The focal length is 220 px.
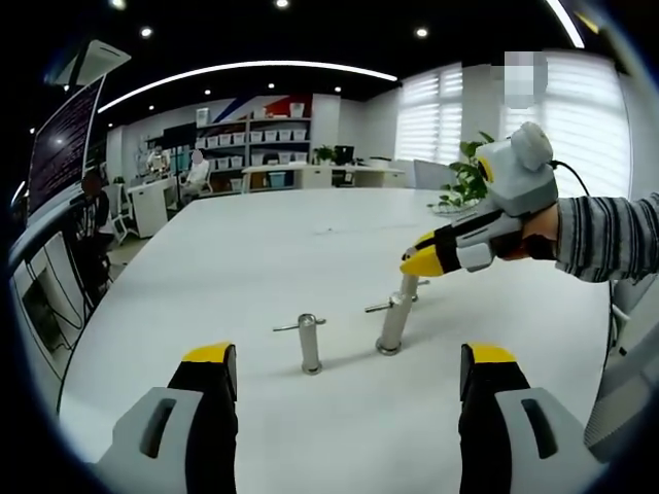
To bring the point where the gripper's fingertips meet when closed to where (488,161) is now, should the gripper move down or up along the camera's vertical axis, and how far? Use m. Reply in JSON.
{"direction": "up", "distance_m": 0.140}

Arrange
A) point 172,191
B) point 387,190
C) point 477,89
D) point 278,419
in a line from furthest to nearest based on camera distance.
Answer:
point 172,191 → point 477,89 → point 387,190 → point 278,419

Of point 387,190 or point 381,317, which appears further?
point 387,190

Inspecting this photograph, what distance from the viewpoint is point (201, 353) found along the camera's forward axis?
0.268ft

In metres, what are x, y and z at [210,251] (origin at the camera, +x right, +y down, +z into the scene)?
(-0.265, 0.000, 0.379)

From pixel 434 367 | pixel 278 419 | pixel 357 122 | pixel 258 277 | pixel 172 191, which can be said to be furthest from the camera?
pixel 357 122

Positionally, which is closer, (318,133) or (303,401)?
(303,401)

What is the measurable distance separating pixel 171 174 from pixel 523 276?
14.340 feet

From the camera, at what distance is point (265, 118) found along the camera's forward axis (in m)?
4.047

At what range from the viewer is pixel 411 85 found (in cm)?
322.2

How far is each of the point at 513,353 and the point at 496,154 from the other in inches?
8.54

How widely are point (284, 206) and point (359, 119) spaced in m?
5.383

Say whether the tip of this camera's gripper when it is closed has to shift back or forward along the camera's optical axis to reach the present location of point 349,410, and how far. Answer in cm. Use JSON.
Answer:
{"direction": "forward", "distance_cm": 2.5}

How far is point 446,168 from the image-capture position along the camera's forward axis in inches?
53.42

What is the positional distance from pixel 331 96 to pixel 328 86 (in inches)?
10.77

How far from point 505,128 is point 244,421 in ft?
10.044

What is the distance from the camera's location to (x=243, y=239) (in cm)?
44.1

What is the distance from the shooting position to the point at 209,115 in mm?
3737

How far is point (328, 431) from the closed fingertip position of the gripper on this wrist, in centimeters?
7.8

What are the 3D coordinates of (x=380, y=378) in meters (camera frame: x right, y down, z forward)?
(0.034, 0.114, 0.171)

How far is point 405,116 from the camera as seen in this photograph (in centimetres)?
359.3

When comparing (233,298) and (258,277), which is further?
(258,277)

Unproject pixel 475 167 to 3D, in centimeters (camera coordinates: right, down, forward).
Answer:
(49.2, -31.5, 66.1)

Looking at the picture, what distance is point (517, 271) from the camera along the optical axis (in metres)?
0.359

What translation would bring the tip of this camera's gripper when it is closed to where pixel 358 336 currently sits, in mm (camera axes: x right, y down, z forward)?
(13, 31, 104)

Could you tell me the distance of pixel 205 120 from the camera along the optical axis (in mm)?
3614

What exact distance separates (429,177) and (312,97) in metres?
4.648
